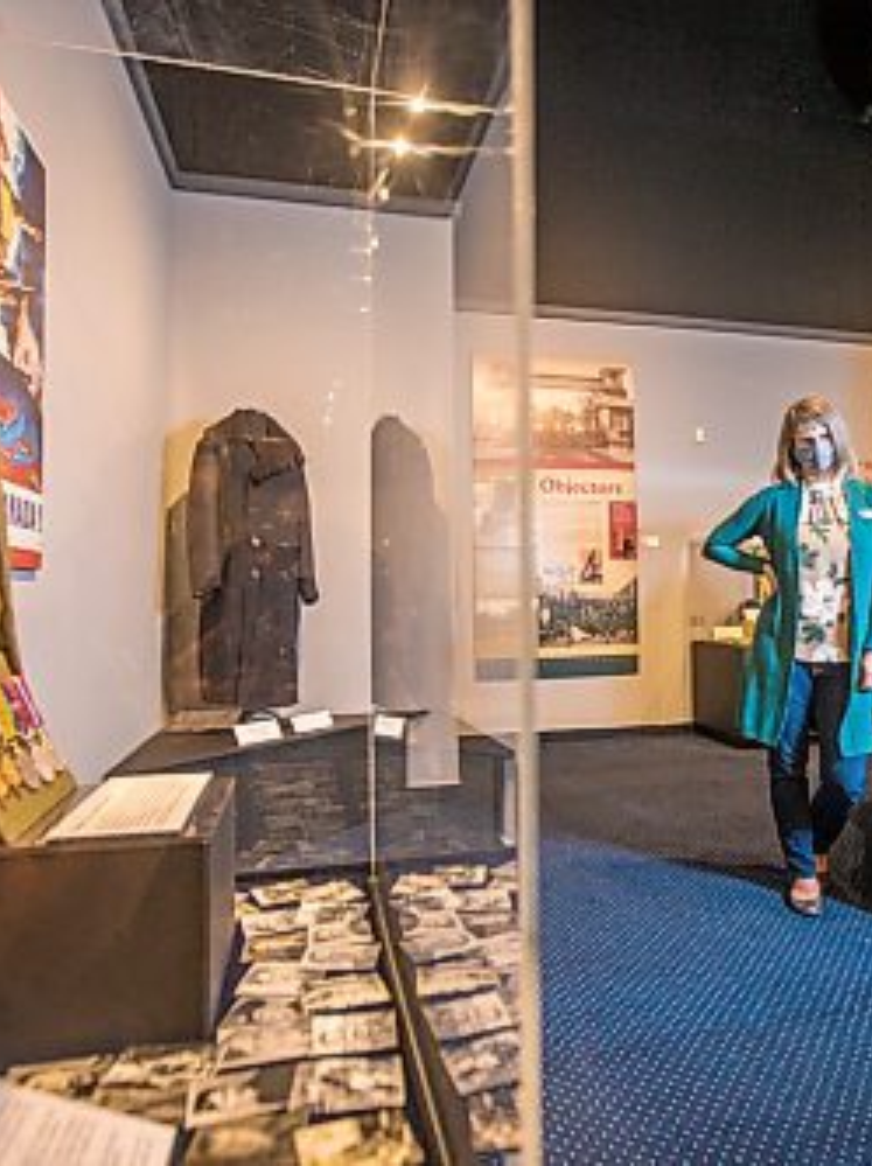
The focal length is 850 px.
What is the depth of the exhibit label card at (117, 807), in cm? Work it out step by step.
Edge pixels: (43, 840), (212, 775)
Physical span ≈ 22.6 cm
Span in the image = √((212 − 43)² + (840 − 775)²) = 181 px
Distance = focal length × physical span ÷ span in the image = 850 × 22.6 ÷ 181 = 106.1 cm
